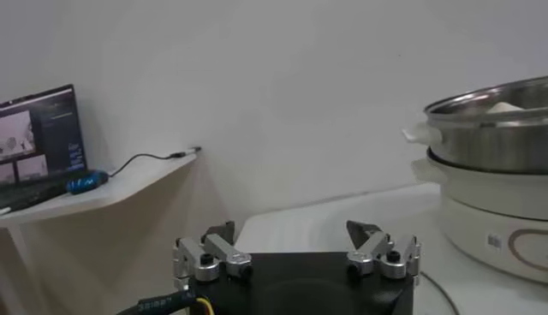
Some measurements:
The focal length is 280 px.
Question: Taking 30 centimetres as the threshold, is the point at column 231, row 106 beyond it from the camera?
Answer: yes

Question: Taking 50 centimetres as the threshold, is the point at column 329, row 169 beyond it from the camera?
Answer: yes

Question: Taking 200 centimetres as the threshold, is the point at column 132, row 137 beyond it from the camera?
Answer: no

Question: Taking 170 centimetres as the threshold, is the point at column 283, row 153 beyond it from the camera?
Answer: no

